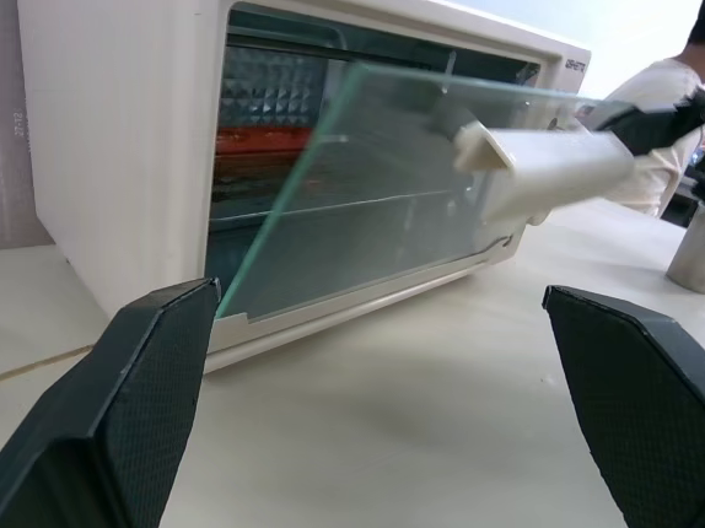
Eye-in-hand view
Input: closer one? the point at (62, 364) / the point at (28, 168)
Return JSON.
Output: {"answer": "point at (62, 364)"}
Input: closer one? the point at (701, 273) / the point at (694, 25)
Return JSON.
Output: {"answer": "point at (701, 273)"}
Input: closer one? the point at (156, 513) / the point at (55, 230)
Return JSON.
Output: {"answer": "point at (156, 513)"}
Input: what is distance of the point at (697, 170) to the camera
In cm, please. Return JSON.
Output: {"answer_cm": 28.7}
